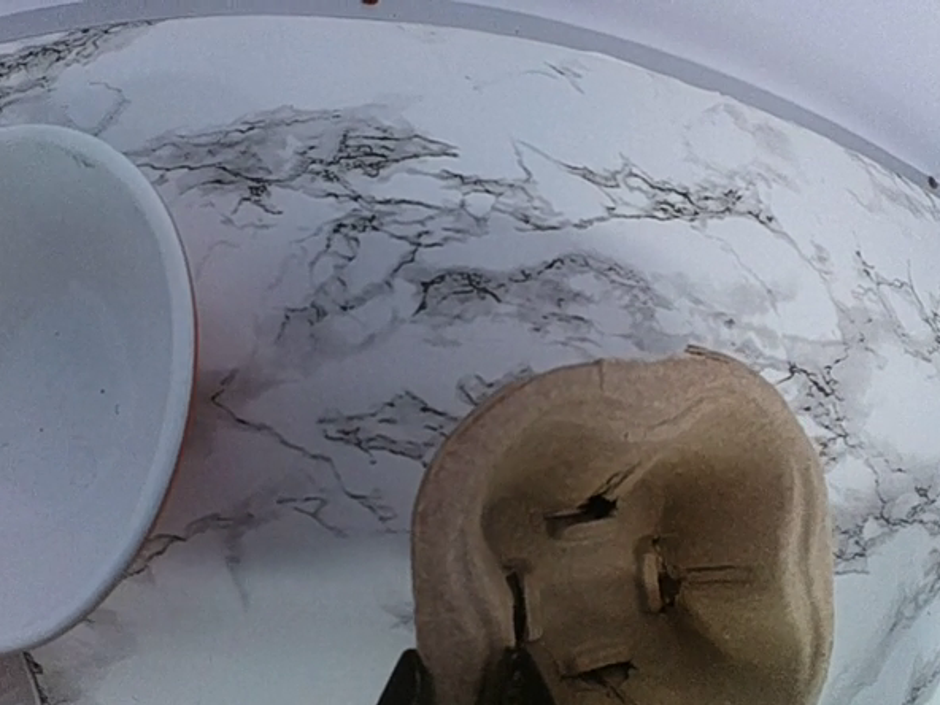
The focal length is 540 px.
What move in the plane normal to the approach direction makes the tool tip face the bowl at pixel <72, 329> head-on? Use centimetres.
Left by 11.0cm, then up by 5.2cm
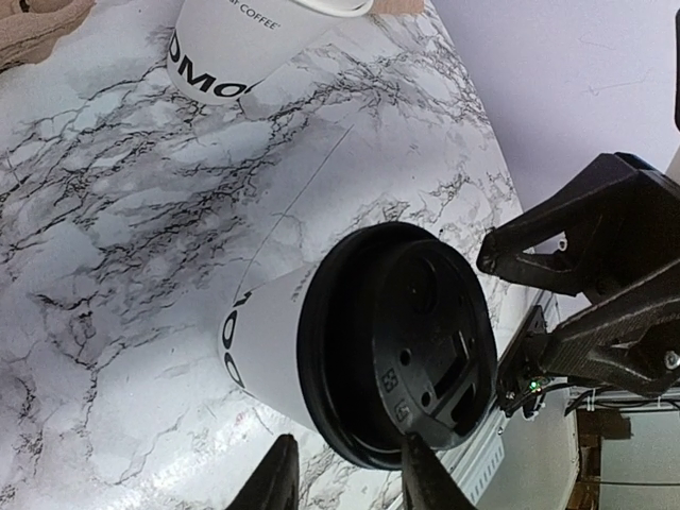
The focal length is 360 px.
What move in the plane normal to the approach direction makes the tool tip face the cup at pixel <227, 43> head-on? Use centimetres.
Left by 5.8cm, then up by 12.3cm
